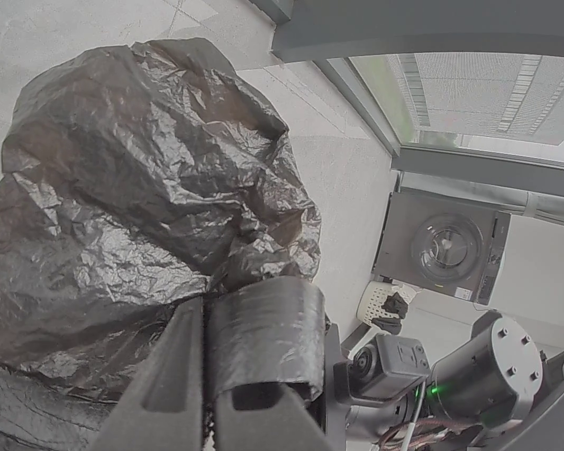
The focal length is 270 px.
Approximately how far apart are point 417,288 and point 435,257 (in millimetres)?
273

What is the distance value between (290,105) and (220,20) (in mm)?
282

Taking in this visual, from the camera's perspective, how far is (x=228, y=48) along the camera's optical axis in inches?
16.73

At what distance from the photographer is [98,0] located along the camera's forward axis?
0.725ft

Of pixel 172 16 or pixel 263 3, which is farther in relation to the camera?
pixel 263 3

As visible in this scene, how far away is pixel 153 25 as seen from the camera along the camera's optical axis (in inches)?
11.70

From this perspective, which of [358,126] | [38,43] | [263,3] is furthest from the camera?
[358,126]

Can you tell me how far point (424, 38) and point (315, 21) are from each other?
21.0 centimetres

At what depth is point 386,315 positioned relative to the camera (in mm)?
1872

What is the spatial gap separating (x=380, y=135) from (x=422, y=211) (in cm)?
75.5

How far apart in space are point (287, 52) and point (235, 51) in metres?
0.122

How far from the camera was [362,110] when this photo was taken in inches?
38.78

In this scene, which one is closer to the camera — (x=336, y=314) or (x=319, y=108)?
(x=319, y=108)

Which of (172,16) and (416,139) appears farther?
(416,139)

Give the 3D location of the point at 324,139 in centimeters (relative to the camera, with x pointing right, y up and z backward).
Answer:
(13.6, 25.5, -83.0)

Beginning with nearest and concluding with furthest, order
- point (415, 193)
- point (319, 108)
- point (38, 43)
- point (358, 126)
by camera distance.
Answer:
point (38, 43) → point (319, 108) → point (358, 126) → point (415, 193)

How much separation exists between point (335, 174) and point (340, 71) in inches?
14.14

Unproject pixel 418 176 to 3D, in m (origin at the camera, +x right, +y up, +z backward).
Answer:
(0.942, 0.290, -1.840)

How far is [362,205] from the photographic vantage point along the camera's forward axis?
134.8cm

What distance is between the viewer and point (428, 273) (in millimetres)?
1796

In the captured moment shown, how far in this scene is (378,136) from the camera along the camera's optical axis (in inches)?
51.24

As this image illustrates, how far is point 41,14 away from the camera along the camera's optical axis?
0.569 feet

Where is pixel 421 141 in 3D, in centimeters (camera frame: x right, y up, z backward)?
(80.8, 42.6, -148.3)
